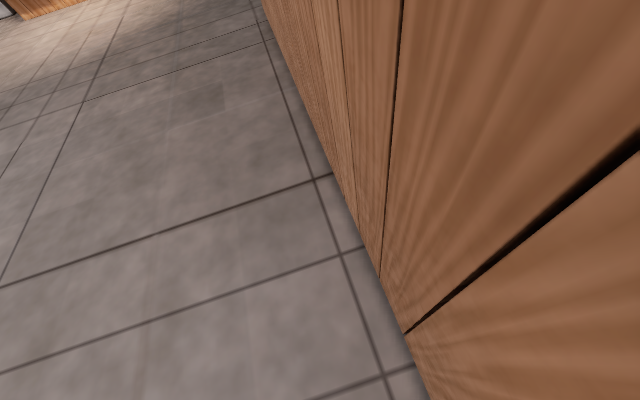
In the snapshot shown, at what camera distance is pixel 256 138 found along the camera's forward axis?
107.8cm

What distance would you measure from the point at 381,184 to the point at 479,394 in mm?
243

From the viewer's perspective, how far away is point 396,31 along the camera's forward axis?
17.0 centimetres

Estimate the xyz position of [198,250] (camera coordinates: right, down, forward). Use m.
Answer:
(-0.402, 0.167, 0.822)

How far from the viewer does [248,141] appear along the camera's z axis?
1.076 m

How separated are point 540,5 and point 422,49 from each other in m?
0.074

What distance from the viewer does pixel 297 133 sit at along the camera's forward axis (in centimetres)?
104.9

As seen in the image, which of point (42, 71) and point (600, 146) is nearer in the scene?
point (600, 146)

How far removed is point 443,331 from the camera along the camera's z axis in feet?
0.948

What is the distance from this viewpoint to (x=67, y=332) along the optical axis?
747 mm

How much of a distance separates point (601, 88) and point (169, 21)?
283.9 cm

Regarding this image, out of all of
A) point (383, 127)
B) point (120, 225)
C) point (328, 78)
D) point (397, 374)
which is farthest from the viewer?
point (120, 225)

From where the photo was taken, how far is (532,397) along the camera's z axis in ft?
0.523

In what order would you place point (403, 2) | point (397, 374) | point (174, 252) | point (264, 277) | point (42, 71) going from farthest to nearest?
point (42, 71) > point (174, 252) > point (264, 277) > point (397, 374) > point (403, 2)

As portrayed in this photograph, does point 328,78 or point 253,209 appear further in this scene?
point 253,209

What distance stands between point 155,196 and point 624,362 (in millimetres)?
1190

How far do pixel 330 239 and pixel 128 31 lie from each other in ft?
8.799

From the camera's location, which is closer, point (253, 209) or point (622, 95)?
point (622, 95)

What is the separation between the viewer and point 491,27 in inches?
3.95

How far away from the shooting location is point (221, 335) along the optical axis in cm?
66.6

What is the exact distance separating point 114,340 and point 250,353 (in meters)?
0.418

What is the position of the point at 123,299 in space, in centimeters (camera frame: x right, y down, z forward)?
(-61.2, 31.0, 77.4)

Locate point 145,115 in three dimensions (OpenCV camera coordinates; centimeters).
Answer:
(-94.3, -45.7, 134.2)
